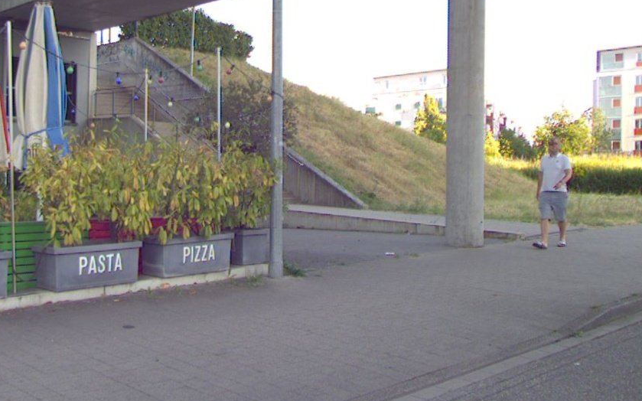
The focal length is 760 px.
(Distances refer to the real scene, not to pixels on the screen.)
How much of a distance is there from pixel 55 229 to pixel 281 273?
2.74 m

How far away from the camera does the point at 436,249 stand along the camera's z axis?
471 inches

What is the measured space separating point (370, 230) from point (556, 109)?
63.8m

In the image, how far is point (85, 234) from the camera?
7.75 metres

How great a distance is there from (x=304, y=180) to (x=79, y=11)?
7925mm

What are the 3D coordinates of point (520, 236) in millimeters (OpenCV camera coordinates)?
(3422, 595, 14049)

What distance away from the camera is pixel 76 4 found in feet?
64.8

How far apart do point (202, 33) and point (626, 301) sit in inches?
933

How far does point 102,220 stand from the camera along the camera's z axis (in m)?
7.94

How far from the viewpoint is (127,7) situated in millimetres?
20251

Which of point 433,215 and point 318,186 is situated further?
point 318,186

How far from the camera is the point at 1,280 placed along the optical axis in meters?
6.54

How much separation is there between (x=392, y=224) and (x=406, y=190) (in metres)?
7.44

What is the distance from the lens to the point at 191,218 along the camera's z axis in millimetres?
8847

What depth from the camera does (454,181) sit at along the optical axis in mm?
12939

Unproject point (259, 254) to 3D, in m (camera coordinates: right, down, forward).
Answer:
(-0.92, 0.76, 11.17)

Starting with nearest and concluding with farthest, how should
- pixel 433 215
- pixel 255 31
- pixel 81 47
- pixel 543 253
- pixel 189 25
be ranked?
1. pixel 543 253
2. pixel 433 215
3. pixel 81 47
4. pixel 189 25
5. pixel 255 31

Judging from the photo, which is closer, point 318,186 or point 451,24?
point 451,24

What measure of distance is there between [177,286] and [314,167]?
13524 mm

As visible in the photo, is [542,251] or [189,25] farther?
[189,25]

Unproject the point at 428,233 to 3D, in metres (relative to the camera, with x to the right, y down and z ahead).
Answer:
(1.95, 0.59, 14.68)

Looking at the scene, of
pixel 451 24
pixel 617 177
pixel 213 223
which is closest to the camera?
pixel 213 223

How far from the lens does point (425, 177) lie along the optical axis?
25430mm
